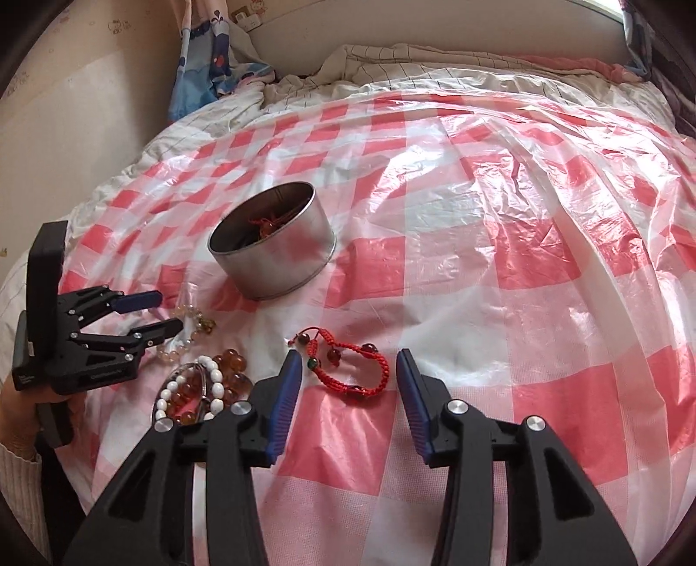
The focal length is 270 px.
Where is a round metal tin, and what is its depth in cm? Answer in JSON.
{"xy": [282, 270], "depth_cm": 18.5}
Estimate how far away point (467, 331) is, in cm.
12.5
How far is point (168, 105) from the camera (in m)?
0.700
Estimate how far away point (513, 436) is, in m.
0.064
